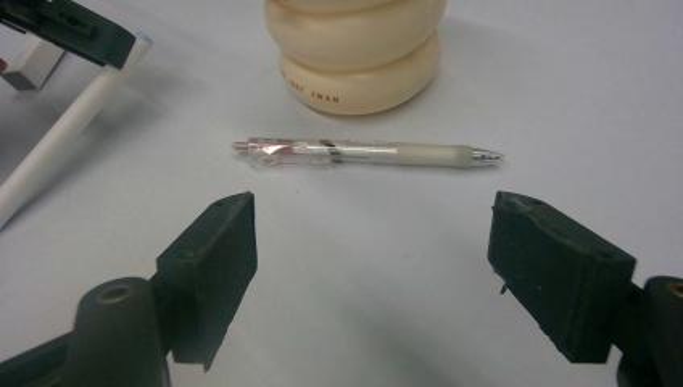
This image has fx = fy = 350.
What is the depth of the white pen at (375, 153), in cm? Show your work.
Real size: about 14.4 cm
Edge pixels: (237, 150), (503, 157)
Apparent size = sqrt((503 - 237)^2 + (157 - 150)^2) = 266 px
Depth = focal length * real size / apparent size = 350 * 14.4 / 266 = 18.9 cm
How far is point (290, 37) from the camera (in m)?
0.18
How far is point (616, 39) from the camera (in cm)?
22.3
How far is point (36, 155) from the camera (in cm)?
20.4
